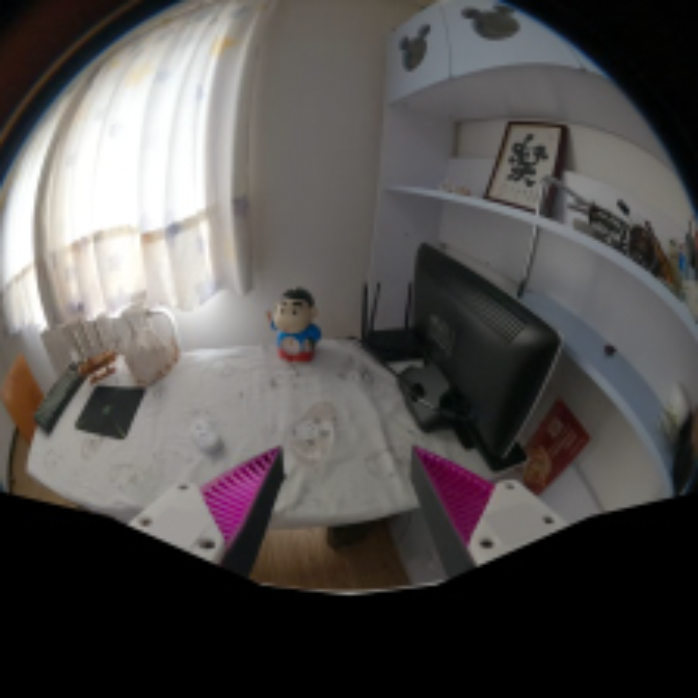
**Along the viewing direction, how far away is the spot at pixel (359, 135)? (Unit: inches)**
Roughly 30.4 in from the viewpoint.

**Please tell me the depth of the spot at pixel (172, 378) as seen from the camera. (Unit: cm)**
Approximately 71.4 cm.

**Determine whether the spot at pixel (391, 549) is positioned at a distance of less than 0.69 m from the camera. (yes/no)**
No.

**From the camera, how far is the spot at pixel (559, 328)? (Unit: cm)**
It's roughly 43.1 cm from the lens.

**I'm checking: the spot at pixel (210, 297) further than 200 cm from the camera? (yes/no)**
No.

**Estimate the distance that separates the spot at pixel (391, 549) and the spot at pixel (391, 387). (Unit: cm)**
Looks like 88.8 cm.

